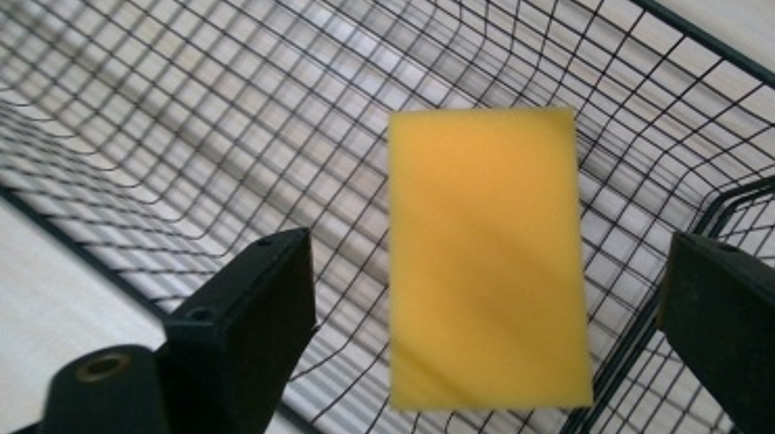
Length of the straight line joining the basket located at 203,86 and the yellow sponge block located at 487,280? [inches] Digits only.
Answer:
6.2
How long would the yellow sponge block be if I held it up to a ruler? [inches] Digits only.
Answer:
4.1
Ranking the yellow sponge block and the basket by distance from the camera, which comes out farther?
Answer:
basket
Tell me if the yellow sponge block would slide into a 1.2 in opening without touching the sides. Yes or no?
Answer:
No.
